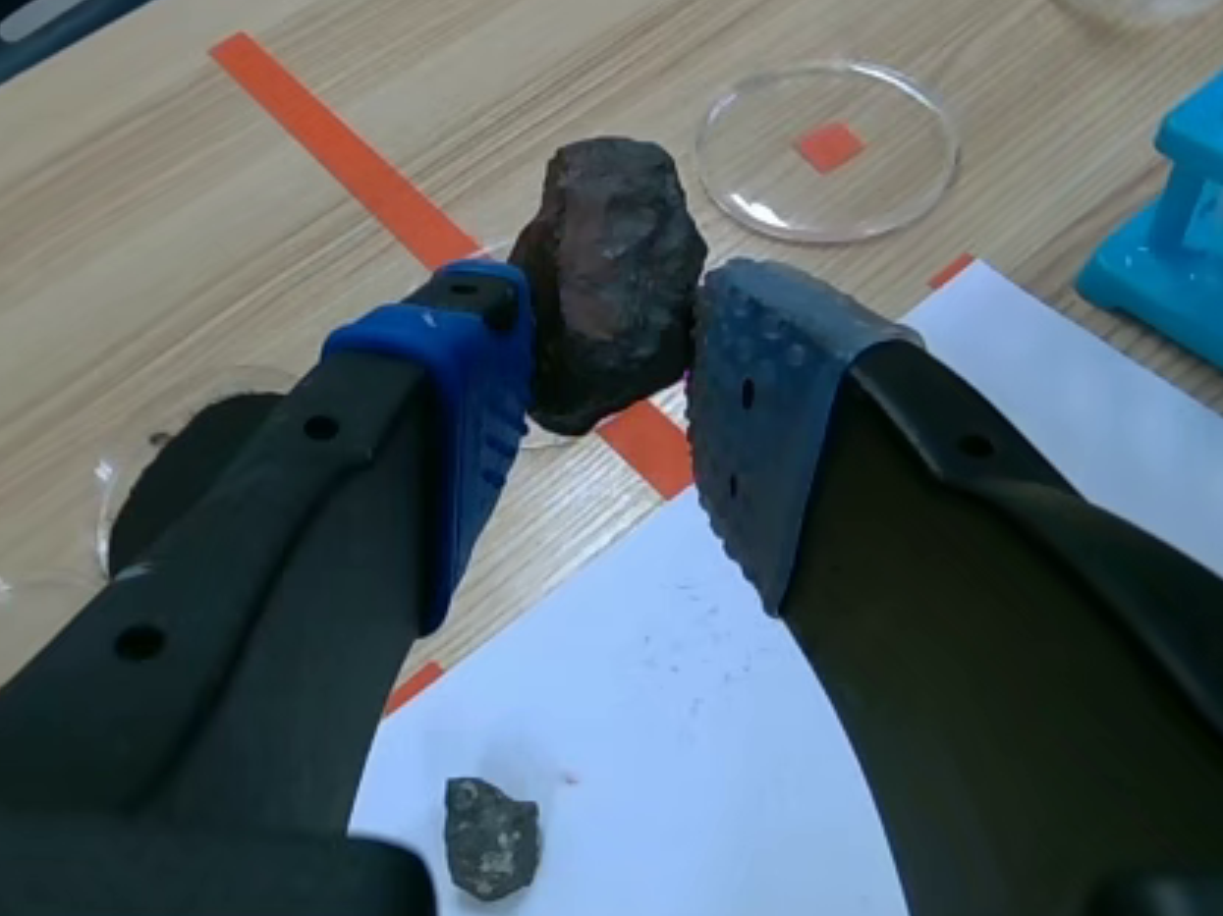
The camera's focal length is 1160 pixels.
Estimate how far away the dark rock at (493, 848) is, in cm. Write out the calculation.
Real size ≈ 2.6 cm
Edges: (493, 787), (493, 899)
Apparent size = 899 − 787 = 112 px
Depth = focal length × real size ÷ apparent size = 1160 × 2.6 ÷ 112 = 26.9 cm
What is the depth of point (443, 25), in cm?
51.8
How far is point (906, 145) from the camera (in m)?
0.418
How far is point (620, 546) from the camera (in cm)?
33.7
